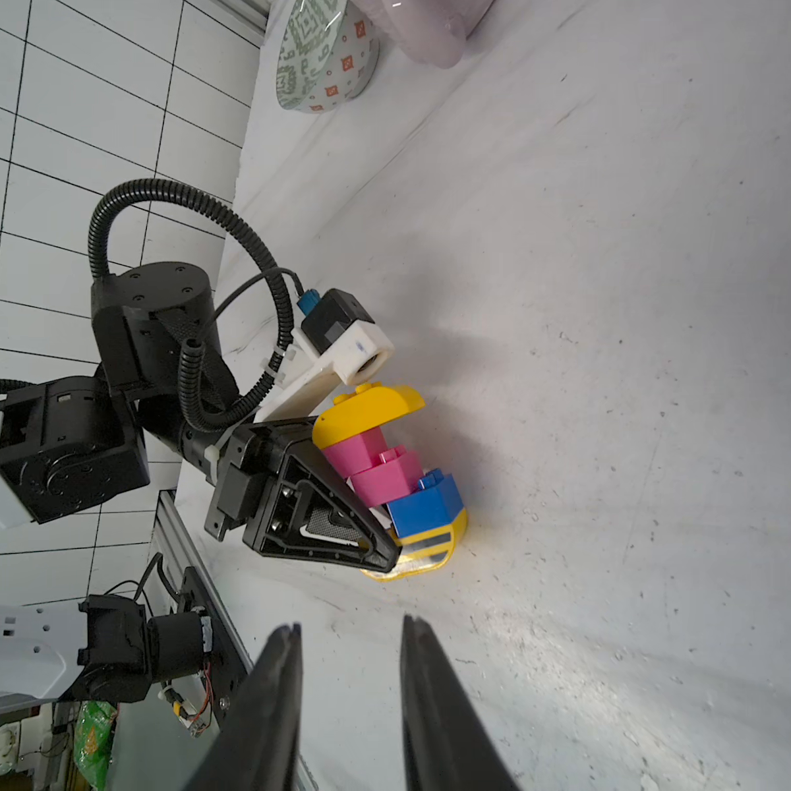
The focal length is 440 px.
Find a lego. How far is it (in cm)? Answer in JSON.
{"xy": [368, 407], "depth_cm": 24.3}
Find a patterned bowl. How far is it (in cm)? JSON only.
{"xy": [328, 53], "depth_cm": 34.7}
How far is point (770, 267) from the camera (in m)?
0.161
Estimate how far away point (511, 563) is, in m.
0.229
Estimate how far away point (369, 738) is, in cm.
29.7
